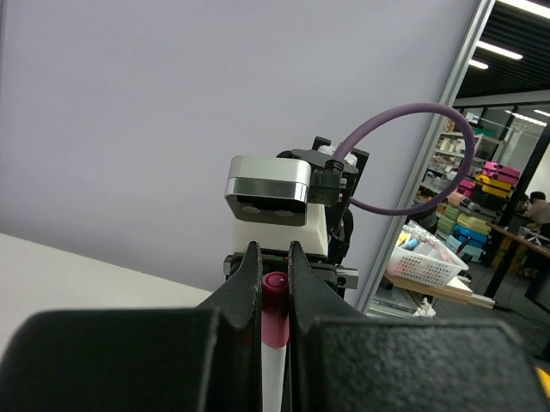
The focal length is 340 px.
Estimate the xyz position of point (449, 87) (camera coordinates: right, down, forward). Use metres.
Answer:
(0.380, -0.268, 0.748)

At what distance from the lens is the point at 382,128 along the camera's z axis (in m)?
0.79

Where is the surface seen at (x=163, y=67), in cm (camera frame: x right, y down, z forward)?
(-26.4, -31.9, 76.1)

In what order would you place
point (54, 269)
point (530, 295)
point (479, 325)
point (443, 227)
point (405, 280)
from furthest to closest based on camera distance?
point (443, 227) > point (530, 295) > point (405, 280) > point (54, 269) > point (479, 325)

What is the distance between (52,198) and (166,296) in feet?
1.31

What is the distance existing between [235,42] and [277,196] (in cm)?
69.5

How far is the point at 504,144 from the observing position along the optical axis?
477.9 centimetres

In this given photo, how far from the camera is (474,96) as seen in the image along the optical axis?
5457mm

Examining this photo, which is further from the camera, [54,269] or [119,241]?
[119,241]

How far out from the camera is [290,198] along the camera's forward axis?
0.518 ft

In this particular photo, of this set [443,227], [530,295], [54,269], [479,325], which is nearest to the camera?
[479,325]

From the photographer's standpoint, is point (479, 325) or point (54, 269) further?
point (54, 269)

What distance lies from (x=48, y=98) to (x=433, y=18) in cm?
89.3

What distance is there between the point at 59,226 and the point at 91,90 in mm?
358

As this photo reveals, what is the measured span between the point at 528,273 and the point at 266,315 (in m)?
5.15

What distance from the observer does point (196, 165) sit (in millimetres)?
822

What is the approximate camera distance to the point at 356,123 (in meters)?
0.79

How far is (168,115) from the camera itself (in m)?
0.79

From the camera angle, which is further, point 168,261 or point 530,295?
point 530,295

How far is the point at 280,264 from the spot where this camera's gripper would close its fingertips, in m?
0.04

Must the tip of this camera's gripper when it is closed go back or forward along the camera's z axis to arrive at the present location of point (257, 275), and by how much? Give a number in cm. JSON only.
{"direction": "back", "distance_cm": 4.3}

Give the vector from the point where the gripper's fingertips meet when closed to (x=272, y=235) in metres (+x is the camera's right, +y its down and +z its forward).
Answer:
(-0.002, -0.002, 0.045)

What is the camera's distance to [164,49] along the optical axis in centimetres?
75.1

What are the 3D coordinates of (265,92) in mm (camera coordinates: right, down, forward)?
(-34, -265, 773)

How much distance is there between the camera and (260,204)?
6.63 inches

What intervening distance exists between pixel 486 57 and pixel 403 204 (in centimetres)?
461.1

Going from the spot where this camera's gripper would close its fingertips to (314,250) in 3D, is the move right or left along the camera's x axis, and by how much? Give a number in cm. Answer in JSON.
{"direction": "right", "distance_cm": 2.2}
